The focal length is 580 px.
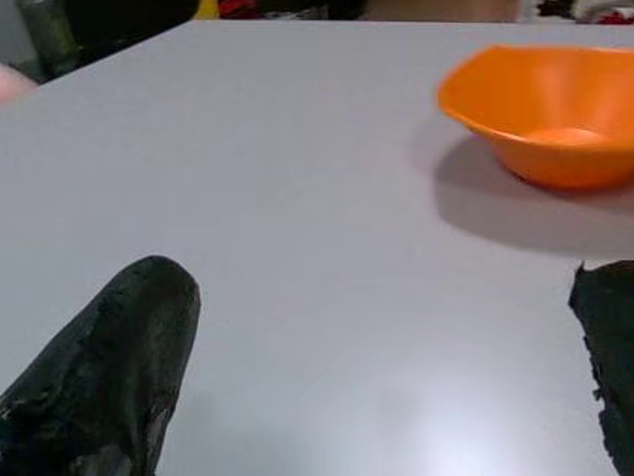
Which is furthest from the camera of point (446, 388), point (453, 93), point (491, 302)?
point (453, 93)

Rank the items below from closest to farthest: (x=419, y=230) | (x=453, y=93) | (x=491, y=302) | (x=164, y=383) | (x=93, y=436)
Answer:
(x=93, y=436) → (x=164, y=383) → (x=491, y=302) → (x=419, y=230) → (x=453, y=93)

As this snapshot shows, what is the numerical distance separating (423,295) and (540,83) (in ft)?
0.739

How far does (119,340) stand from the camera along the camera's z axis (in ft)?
0.249

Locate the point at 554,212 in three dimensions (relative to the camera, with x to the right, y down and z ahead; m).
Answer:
(0.151, -0.016, 0.358)

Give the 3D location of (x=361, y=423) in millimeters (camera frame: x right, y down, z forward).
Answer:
(19, 79, 246)

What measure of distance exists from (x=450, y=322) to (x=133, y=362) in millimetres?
234

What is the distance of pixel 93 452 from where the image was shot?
0.065 m

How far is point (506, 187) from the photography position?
1.276 feet

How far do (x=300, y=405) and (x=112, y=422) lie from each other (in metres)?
0.197

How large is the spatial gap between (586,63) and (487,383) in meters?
0.286

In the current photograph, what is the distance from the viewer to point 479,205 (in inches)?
14.79

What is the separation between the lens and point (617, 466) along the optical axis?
8.6 centimetres

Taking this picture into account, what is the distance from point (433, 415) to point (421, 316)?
0.063m

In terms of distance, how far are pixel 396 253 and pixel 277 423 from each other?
13.3 centimetres

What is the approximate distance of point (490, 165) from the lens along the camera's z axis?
417 mm

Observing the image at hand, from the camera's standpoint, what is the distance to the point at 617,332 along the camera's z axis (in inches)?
3.30

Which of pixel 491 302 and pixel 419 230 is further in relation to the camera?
pixel 419 230

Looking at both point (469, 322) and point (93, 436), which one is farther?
point (469, 322)

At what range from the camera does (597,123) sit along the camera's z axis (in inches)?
16.31

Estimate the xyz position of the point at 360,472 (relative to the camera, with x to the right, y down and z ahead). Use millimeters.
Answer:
(17, 92, 227)

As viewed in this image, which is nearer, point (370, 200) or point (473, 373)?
point (473, 373)

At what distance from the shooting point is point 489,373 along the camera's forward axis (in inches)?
10.19
